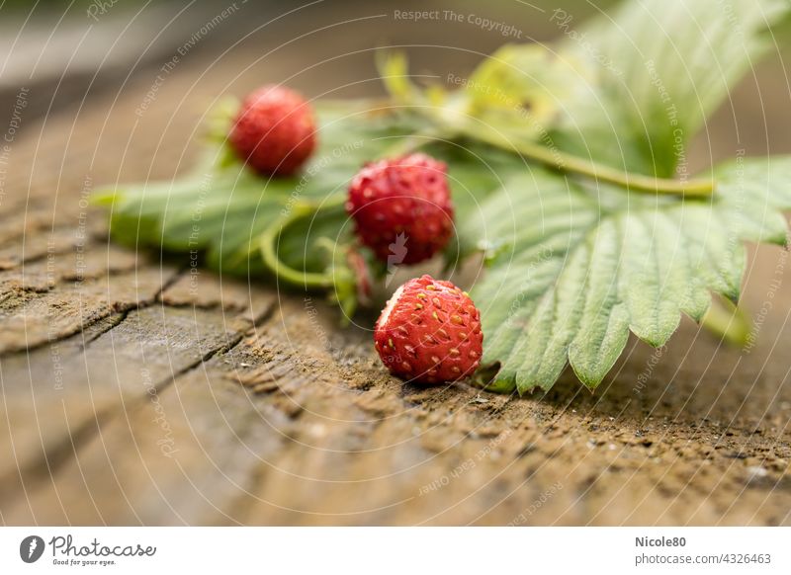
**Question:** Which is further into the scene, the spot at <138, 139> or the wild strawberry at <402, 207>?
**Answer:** the spot at <138, 139>

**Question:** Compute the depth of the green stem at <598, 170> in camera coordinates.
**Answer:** 14.2 centimetres

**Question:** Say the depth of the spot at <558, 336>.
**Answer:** 12.0 centimetres

